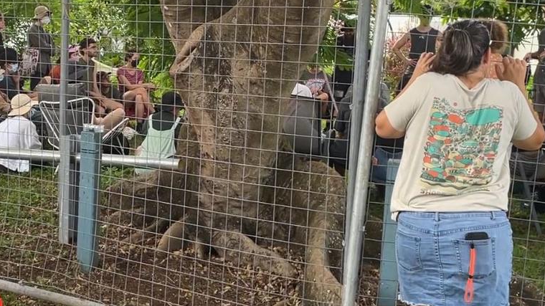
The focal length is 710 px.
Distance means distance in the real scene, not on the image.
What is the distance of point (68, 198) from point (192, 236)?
3.15 ft

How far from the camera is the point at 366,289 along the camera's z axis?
200 inches

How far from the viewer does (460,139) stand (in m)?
3.02

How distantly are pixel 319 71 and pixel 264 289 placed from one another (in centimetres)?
235

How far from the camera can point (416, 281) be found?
312 centimetres

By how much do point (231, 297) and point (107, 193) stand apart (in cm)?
152

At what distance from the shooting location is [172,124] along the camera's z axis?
6.80 meters

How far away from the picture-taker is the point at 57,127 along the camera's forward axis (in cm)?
630

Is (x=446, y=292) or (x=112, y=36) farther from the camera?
(x=112, y=36)

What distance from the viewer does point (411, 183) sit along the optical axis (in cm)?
313

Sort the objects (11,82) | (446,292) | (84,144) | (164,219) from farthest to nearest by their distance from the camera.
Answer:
1. (11,82)
2. (164,219)
3. (84,144)
4. (446,292)

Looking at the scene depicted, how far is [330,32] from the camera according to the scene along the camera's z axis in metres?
6.53

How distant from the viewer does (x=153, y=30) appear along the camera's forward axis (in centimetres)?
650

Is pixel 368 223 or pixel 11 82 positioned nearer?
pixel 368 223

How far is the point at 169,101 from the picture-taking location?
720 centimetres

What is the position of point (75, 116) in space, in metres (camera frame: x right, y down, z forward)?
(-1.51, -0.28, 5.39)

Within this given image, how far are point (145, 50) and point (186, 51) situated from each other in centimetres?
160

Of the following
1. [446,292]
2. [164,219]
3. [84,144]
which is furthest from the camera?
[164,219]

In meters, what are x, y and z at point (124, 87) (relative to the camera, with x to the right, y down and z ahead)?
(-1.54, -0.68, 7.31)

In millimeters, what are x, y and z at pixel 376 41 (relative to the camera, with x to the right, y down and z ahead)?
(450, -485, 3101)

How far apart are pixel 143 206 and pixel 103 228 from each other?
1.37ft

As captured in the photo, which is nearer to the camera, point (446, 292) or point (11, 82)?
point (446, 292)

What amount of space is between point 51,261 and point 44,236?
26cm
